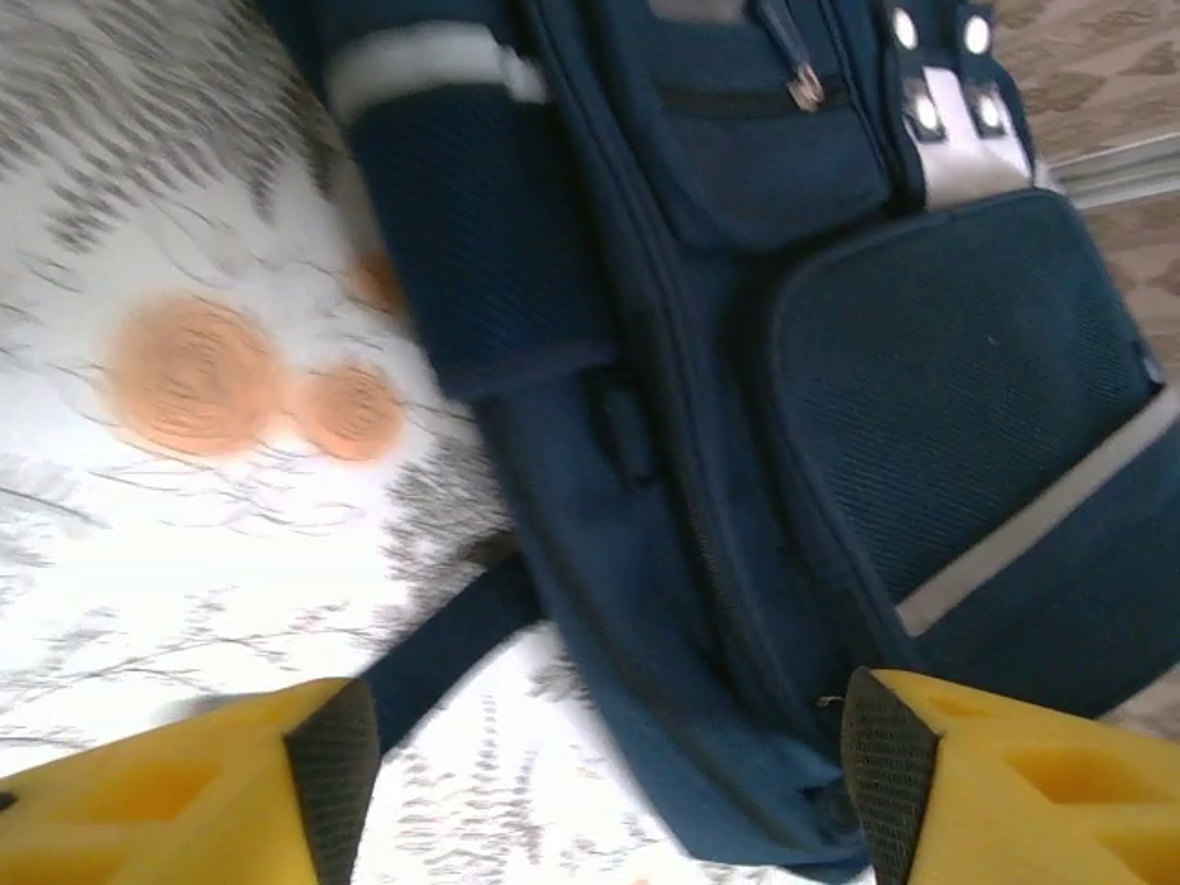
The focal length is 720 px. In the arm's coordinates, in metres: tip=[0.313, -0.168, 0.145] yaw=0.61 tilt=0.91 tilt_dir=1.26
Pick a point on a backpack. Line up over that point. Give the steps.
Backpack: at (808, 378)
Spot straight below the gripper: (249, 596)
Offset right in the image ≈ 0.112 m
Offset up in the image ≈ 0.056 m
Image right, in the arm's axes = (cos(yaw), sin(yaw)) = (cos(0.61), sin(0.61)) = (0.820, 0.573)
Image up, in the arm's axes = (-sin(yaw), cos(yaw)) = (-0.573, 0.820)
Move = offset right * image right + offset up * image up = 0.112 * (0.820, 0.573) + 0.056 * (-0.573, 0.820) = (0.060, 0.110) m
New position = tip + move = (0.313, -0.168) + (0.060, 0.110) = (0.373, -0.058) m
Distance to move = sqrt(0.060^2 + 0.110^2) = 0.125 m
Lined up before the move (within 0.02 m)? 0.125 >= 0.02, so no
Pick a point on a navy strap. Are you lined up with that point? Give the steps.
Navy strap: at (408, 681)
Spot straight below the gripper: (249, 596)
Offset right in the image ≈ 0.043 m
Offset up in the image ≈ -0.030 m
Image right, in the arm's axes = (cos(yaw), sin(yaw)) = (cos(0.61), sin(0.61)) = (0.820, 0.573)
Image up, in the arm's axes = (-sin(yaw), cos(yaw)) = (-0.573, 0.820)
Move = offset right * image right + offset up * image up = 0.043 * (0.820, 0.573) + (-0.030) * (-0.573, 0.820) = (0.052, 0.000) m
New position = tip + move = (0.313, -0.168) + (0.052, 0.000) = (0.365, -0.168) m
Distance to move = sqrt(0.052^2 + 0.000^2) = 0.052 m
Lined up (within 0.02 m)? 0.052 >= 0.02, so no
